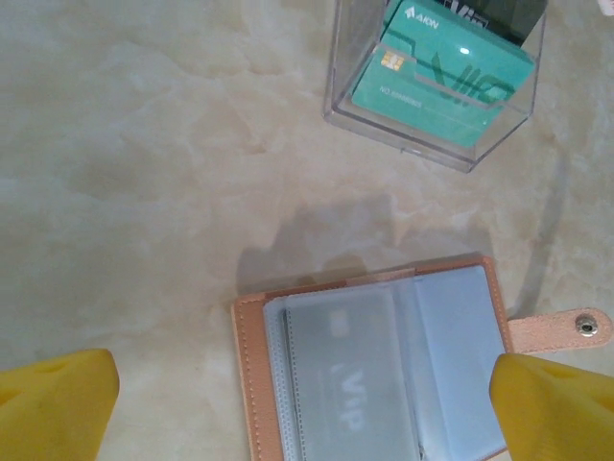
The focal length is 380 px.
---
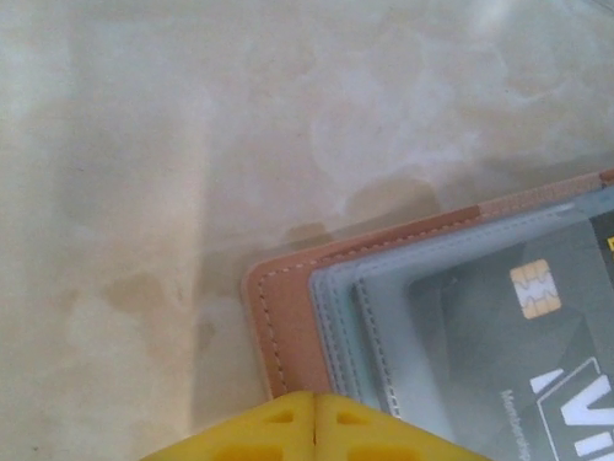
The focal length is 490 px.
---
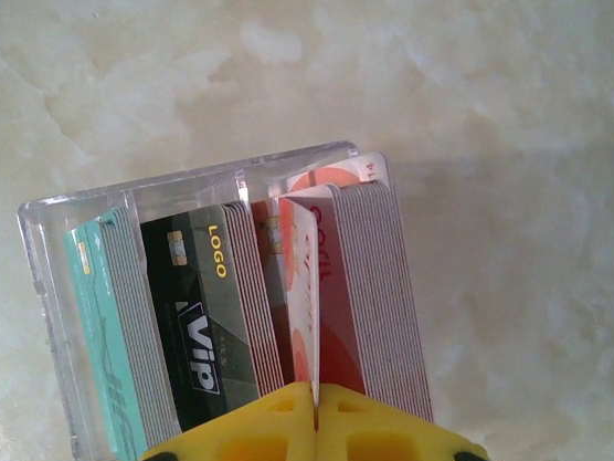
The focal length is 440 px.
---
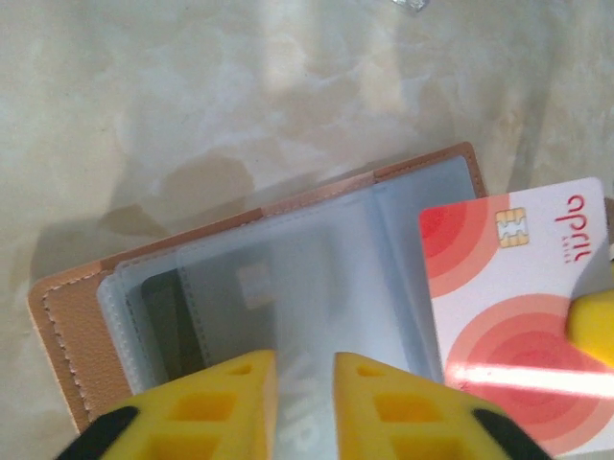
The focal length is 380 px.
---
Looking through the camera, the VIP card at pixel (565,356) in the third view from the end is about 0.101 metres away.
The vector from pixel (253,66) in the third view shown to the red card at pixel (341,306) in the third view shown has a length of 0.118 metres.
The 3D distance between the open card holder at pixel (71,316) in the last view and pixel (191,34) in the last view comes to 0.078 metres.
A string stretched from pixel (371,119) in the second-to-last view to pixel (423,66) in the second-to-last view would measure 0.034 metres.
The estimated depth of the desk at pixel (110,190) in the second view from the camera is 0.087 metres.
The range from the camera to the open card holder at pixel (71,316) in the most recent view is 0.083 metres.
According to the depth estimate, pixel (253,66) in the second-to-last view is 0.183 metres from the camera.
